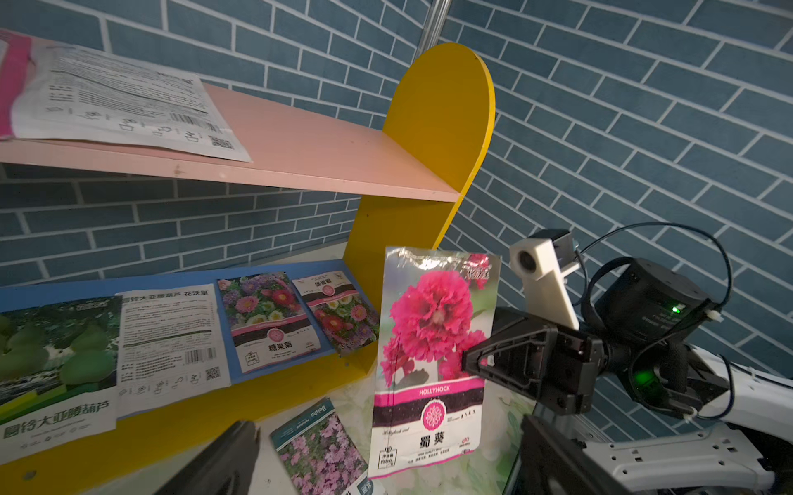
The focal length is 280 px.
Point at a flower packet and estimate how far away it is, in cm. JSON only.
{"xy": [439, 286], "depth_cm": 22.3}
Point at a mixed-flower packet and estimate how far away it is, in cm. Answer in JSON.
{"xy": [348, 318], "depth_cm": 49.5}
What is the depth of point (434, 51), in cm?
38.0
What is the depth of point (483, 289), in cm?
24.1
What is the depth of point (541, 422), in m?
0.09
